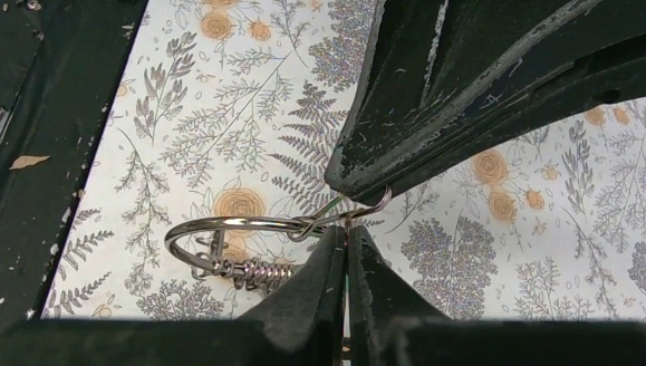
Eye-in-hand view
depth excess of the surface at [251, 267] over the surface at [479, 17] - 0.226 m
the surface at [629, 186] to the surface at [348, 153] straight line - 0.462 m
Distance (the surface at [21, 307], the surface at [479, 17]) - 0.335 m
